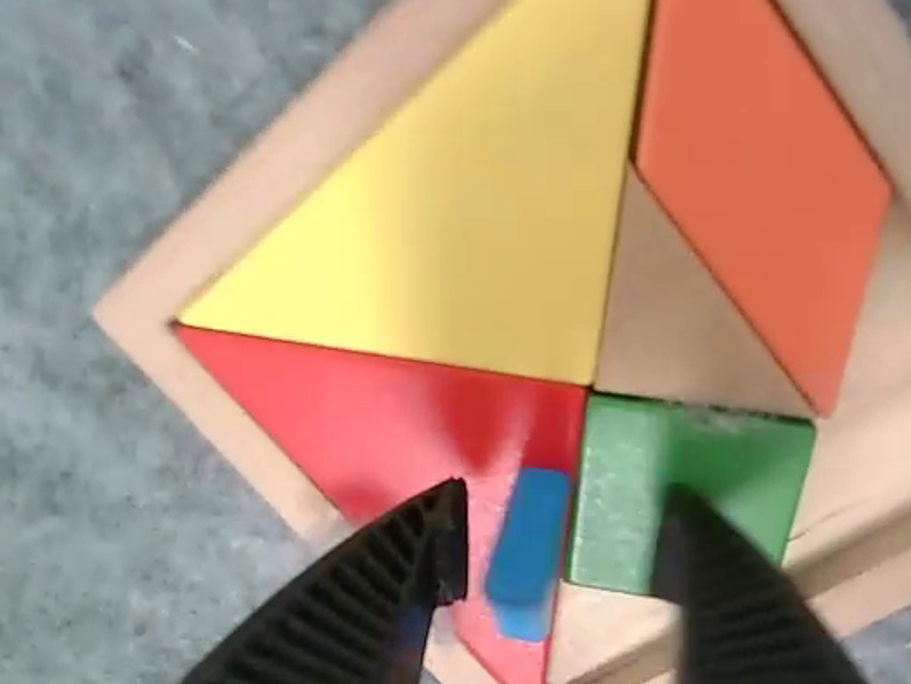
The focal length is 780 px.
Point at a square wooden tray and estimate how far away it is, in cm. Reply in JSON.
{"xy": [226, 229], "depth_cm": 12.2}
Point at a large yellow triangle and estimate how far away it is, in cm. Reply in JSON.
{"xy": [468, 196], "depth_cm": 11.4}
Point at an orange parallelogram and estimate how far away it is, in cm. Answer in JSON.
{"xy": [752, 161], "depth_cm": 10.7}
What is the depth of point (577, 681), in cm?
15.2
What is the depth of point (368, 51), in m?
0.109
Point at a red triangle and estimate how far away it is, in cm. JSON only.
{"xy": [399, 419], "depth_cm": 12.9}
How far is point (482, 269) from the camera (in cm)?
11.8
